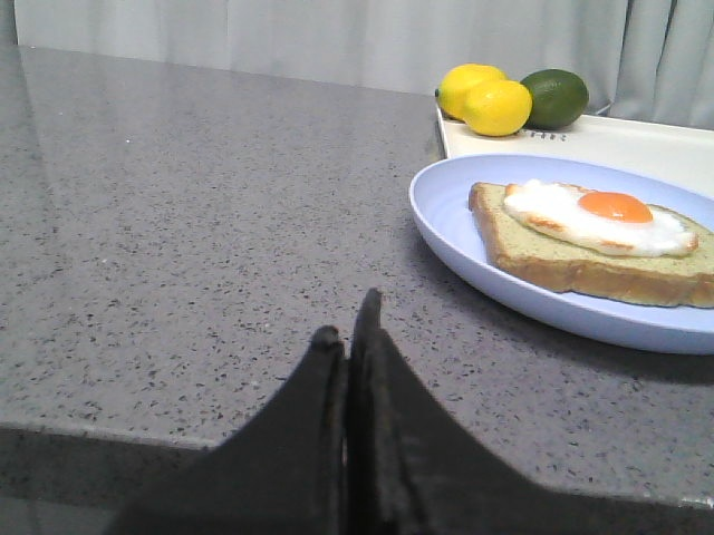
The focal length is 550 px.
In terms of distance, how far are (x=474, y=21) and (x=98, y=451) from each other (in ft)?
2.233

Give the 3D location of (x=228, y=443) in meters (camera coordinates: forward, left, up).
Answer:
(0.071, 0.017, -0.026)

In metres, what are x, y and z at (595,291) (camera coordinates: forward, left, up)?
(0.290, -0.125, -0.026)

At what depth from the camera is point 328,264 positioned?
0.997ft

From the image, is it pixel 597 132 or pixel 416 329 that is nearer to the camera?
pixel 416 329

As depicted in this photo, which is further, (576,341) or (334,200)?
(334,200)

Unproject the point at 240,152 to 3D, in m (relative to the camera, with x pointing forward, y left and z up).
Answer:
(0.461, 0.099, 0.076)

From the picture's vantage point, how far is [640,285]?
0.284 meters

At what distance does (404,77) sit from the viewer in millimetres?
753

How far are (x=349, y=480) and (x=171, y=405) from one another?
125 millimetres

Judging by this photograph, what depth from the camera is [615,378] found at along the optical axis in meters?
0.239

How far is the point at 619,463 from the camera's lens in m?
0.197

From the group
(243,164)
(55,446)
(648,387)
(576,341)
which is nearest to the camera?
(55,446)

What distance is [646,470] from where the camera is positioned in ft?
0.640

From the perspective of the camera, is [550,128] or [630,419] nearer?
[630,419]

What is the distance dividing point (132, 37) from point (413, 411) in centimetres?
79.7

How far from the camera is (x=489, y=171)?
16.09 inches

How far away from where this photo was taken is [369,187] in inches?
16.42

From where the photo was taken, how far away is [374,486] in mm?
72

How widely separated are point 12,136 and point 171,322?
298 mm

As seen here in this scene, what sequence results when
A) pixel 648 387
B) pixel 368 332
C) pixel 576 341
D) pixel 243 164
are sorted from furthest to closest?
pixel 243 164 > pixel 576 341 > pixel 648 387 > pixel 368 332

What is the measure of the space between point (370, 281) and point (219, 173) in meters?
0.179

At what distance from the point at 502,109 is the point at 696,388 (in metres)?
0.365
